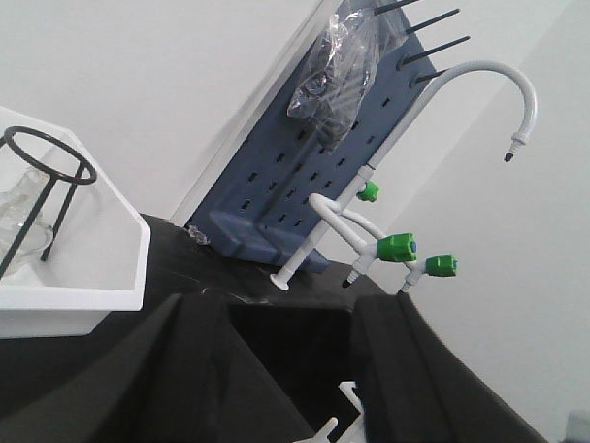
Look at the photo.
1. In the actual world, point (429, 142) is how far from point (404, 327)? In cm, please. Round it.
Approximately 133 cm.
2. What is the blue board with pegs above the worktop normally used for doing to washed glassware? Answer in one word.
Drying
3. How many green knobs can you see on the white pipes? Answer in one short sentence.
There are three green knobs.
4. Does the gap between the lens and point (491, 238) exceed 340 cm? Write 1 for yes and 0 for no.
0
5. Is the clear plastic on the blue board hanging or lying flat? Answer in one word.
Hanging
